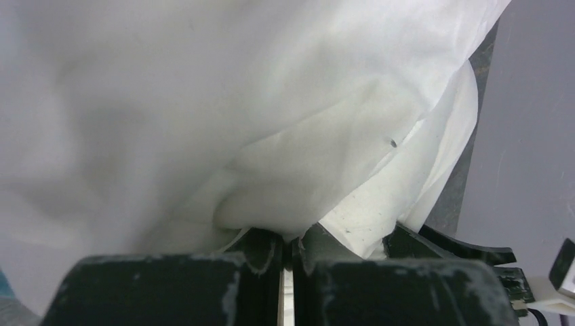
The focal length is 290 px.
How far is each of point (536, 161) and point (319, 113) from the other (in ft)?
1.929

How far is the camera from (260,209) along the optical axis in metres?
0.110

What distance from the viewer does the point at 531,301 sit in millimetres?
223

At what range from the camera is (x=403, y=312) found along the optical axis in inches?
1.18

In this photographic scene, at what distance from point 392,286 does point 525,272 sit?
0.703 meters

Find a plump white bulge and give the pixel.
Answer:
(305, 183)

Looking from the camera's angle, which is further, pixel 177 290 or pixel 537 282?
pixel 537 282

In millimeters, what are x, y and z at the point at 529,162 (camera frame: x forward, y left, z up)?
(528, -432, 2)

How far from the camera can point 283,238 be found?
9.3 centimetres

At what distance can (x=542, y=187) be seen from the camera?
0.517 metres

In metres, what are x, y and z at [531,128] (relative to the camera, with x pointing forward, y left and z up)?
(0.520, -0.428, 0.064)

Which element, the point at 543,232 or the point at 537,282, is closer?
the point at 537,282

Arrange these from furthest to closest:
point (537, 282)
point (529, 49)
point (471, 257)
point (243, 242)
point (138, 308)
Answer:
point (529, 49) → point (471, 257) → point (537, 282) → point (243, 242) → point (138, 308)

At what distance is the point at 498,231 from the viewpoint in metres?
0.582

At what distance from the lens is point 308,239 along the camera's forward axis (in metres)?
0.089

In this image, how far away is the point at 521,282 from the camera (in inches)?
8.76

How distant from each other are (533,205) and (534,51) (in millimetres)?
273
